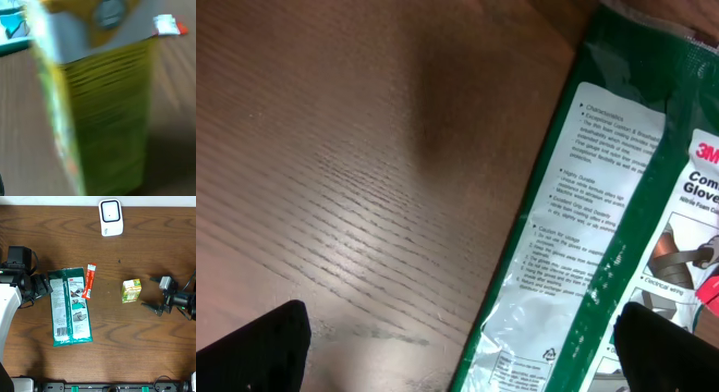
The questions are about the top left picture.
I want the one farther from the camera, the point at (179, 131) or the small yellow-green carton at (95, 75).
point at (179, 131)
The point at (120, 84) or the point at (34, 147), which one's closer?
point at (120, 84)
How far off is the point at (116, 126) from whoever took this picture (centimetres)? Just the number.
11.4
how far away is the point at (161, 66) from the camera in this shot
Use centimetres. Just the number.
25.4
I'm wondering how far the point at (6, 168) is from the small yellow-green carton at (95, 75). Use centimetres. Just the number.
12.6
